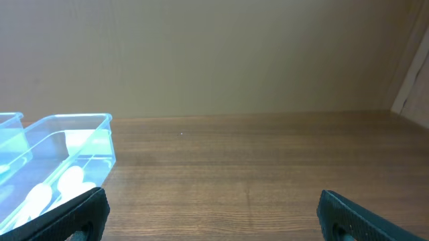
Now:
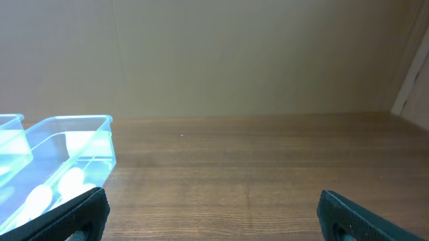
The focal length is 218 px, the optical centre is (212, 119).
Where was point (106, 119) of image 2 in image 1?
[105, 117]
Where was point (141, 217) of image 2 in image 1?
[140, 216]
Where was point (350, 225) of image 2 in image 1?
on the gripper
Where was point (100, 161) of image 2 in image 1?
[99, 160]
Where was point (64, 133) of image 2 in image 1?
[64, 132]
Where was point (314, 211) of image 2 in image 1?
[314, 210]
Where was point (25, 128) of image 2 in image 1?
[24, 126]
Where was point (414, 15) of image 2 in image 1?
[415, 13]
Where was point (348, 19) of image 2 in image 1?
[348, 17]
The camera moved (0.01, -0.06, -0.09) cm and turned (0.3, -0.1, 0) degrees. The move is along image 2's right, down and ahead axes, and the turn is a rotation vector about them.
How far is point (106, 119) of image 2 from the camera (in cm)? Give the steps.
Match in image 1: (105, 117)
Lens distortion: small
With the camera's turn undone = (105, 117) rotated by (-0.3, 0.1, 0) degrees = (105, 118)
Shift in x = 105 - 106 = -1 px, too small to triangulate
Depth ~ 41.3 cm
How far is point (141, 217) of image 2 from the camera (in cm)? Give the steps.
Match in image 1: (140, 216)
Lens distortion: small
With the camera's turn undone = (140, 216) rotated by (-0.3, 0.1, 0) degrees = (140, 217)
Shift in x = 140 - 141 = -1 px, too small to triangulate
Depth ~ 32.0 cm
